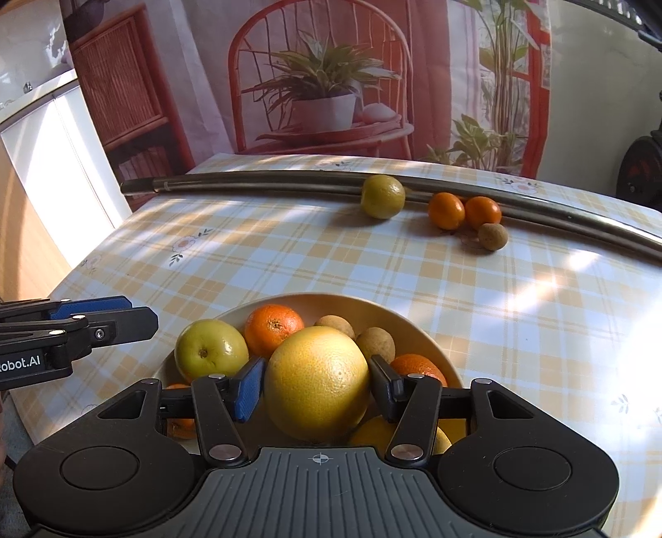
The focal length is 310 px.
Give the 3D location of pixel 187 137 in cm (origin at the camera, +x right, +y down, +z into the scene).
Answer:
(-29.4, -34.2, 59.2)

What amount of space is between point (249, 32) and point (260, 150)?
0.933 feet

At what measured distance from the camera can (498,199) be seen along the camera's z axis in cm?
27.8

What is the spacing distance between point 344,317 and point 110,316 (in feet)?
0.48

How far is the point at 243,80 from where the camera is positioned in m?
0.54

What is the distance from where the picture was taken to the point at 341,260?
28.2 cm

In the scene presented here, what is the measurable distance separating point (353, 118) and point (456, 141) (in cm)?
30.6

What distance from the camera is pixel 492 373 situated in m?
0.18

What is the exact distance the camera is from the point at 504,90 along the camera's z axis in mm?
596

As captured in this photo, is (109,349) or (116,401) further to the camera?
(109,349)

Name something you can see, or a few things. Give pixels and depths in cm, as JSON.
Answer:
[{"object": "grapefruit", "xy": [315, 383], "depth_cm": 11.6}, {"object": "bowl", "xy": [430, 342], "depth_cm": 17.3}]

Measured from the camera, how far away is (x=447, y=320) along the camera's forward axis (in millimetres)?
216

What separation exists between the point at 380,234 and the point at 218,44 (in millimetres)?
548

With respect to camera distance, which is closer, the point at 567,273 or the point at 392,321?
the point at 392,321

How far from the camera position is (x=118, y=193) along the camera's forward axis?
106.8 centimetres

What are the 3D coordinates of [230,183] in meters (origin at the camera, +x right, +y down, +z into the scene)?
(-0.127, -0.154, 0.418)

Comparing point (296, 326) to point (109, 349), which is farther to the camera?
point (109, 349)

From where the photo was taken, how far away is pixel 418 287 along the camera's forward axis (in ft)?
0.80
